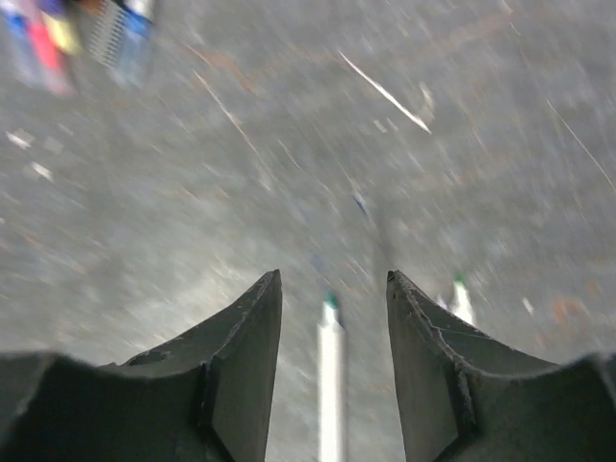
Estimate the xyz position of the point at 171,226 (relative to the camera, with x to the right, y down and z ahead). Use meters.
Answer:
(-0.083, -0.003, 0.263)

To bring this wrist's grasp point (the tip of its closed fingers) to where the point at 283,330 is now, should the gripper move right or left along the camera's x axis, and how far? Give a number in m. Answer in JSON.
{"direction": "left", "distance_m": 0.024}

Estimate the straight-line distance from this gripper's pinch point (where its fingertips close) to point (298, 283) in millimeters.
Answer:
106

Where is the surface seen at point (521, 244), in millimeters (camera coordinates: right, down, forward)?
(127, 8, 237)

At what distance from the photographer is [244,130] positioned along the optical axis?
25.8 centimetres

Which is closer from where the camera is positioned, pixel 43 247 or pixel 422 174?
pixel 422 174

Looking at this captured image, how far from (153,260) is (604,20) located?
1.012 ft

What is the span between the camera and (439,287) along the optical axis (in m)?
0.24

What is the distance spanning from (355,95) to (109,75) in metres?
0.15

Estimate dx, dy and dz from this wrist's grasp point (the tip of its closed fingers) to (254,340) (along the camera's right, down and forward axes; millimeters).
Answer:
(-21, 6, -58)

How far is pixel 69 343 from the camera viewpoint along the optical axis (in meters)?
0.27

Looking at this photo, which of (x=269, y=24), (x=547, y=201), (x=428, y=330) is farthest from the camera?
(x=269, y=24)

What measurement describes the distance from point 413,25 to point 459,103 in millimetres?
55

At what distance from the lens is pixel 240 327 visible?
0.09 m

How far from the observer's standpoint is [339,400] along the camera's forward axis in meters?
0.25

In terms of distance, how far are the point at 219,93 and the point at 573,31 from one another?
0.708 feet

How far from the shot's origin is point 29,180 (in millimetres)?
275

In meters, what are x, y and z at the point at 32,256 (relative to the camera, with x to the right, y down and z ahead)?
(-0.173, 0.016, 0.274)

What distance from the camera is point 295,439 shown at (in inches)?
9.95

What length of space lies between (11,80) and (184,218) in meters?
0.14

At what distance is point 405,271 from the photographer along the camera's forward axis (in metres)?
0.25

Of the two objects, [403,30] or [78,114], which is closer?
[403,30]

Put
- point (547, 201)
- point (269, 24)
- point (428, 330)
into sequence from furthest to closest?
point (269, 24) > point (547, 201) > point (428, 330)

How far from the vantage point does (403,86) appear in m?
0.25

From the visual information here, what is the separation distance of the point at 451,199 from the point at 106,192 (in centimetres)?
21.3

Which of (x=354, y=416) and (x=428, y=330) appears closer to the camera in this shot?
(x=428, y=330)

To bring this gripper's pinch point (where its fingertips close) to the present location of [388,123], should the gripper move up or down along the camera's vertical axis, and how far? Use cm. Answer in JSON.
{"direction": "up", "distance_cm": 8.2}
